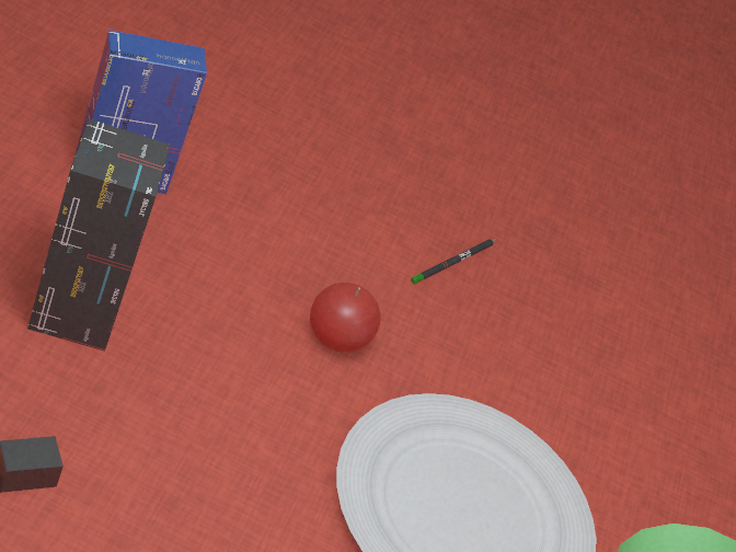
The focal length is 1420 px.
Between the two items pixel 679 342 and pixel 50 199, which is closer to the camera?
pixel 50 199

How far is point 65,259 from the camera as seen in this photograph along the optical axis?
1214mm

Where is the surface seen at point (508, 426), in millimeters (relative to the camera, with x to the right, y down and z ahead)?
(136, 146, 1379)

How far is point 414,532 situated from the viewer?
1261mm

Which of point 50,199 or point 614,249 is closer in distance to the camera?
point 50,199

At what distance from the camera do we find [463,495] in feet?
4.300

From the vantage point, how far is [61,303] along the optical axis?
125.1 centimetres

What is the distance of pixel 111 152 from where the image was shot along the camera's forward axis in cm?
117.6

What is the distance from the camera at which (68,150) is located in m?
1.457

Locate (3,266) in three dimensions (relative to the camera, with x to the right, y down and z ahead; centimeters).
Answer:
(-33.6, -0.9, 131.9)

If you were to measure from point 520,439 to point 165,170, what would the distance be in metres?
0.444

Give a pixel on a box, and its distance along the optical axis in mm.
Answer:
[98, 233], 1192 mm

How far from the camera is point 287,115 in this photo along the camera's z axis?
1621 mm

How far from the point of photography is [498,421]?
1.379 metres

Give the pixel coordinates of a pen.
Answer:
(451, 261)

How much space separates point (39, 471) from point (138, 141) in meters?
0.283

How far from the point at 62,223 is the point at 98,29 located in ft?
1.603

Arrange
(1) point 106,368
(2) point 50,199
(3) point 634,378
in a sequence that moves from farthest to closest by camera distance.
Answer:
(3) point 634,378, (2) point 50,199, (1) point 106,368

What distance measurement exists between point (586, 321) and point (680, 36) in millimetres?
687

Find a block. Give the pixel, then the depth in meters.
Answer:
(27, 463), 1.142 meters
